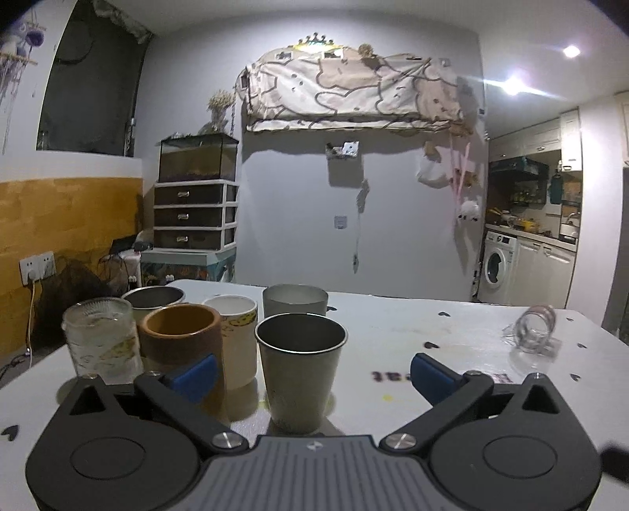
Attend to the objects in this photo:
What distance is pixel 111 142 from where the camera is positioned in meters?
1.015

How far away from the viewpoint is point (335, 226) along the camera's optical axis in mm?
1223

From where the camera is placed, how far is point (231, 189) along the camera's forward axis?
1.120 meters

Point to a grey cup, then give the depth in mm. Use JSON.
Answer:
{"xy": [295, 301], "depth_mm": 323}

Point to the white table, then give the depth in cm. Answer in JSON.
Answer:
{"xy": [393, 346], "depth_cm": 44.5}

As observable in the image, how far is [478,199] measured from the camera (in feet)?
3.619

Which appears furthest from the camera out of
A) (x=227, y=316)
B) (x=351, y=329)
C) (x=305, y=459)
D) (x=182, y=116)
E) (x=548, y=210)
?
(x=548, y=210)

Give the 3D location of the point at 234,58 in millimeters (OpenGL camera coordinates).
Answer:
(-373, 1069, -1027)

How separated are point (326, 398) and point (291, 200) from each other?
1065 mm

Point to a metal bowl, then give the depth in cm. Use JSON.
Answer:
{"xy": [153, 299], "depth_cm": 32.2}

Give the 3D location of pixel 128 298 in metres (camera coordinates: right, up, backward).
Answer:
(-0.224, -0.013, -0.304)

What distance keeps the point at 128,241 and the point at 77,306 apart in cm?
114.5

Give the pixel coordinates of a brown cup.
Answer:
(181, 334)

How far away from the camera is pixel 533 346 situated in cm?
41.9

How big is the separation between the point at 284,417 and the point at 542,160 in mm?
3137

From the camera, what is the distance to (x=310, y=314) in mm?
289

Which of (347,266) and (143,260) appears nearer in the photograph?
(143,260)

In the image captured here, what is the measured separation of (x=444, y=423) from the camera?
6.7cm

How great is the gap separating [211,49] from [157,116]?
0.433m

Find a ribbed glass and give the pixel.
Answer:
(100, 340)

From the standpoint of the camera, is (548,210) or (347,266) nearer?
(347,266)

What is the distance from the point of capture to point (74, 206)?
2.655ft

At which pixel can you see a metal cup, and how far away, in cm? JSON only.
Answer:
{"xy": [301, 374], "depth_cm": 23.0}
